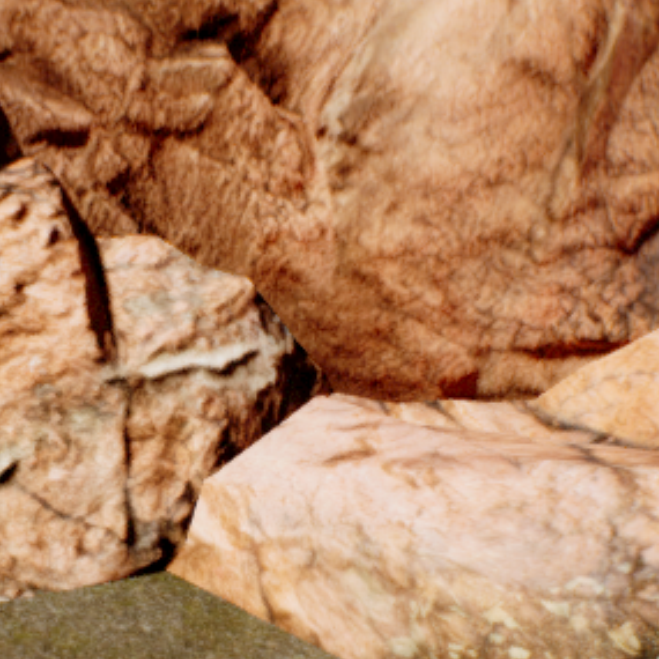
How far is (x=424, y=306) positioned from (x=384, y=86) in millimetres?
2840

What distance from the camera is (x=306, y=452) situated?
31.3 ft

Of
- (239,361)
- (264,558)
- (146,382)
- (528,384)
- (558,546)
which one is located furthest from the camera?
(528,384)

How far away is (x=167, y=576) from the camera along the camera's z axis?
8.53m

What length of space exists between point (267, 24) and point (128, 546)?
6.61m

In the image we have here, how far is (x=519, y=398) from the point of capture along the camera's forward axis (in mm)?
11827

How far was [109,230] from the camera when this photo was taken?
34.7ft

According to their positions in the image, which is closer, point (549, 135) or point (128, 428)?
point (128, 428)

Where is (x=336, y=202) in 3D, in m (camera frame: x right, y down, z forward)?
(0.00, -1.56, 10.25)

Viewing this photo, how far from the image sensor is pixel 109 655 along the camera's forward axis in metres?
6.75

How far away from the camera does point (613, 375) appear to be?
11.3 meters

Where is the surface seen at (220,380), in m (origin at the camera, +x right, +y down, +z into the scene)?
(-1.43, 0.68, 9.51)

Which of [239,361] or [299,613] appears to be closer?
[299,613]

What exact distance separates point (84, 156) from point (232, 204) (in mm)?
2103

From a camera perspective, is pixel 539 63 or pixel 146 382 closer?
pixel 146 382

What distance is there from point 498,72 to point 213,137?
137 inches

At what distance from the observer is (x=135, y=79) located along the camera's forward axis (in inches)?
387

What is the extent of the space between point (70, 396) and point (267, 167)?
3.92 m

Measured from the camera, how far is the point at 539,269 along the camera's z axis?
10936 mm

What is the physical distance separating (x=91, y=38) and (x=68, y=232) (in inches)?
93.2

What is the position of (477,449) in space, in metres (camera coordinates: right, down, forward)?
(1.76, 1.53, 9.45)

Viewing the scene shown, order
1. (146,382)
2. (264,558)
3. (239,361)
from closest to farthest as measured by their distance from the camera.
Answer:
(264,558), (146,382), (239,361)

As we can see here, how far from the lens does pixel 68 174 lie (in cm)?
1027
